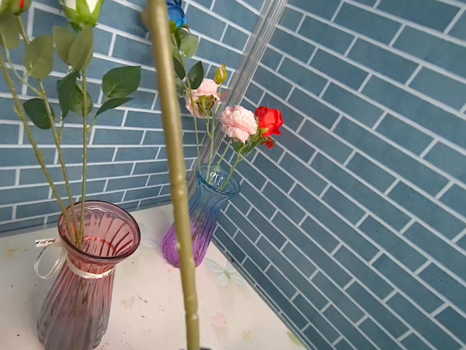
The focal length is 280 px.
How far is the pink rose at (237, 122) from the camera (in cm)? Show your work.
True size ≈ 7.8 cm
Endpoints: (221, 114), (256, 132)
Apparent size = sqrt((256 - 221)^2 + (132 - 114)^2) = 39 px
Depth = focal length * true size / apparent size = 280 * 7.8 / 39 = 56.0 cm
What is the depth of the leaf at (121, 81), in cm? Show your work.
True size ≈ 5.0 cm
Endpoints: (102, 81), (139, 81)
Apparent size = 139 - 102 = 37 px
Depth = focal length * true size / apparent size = 280 * 5.0 / 37 = 37.8 cm
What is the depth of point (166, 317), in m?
0.550
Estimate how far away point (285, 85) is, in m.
0.665
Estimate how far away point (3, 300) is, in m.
0.453
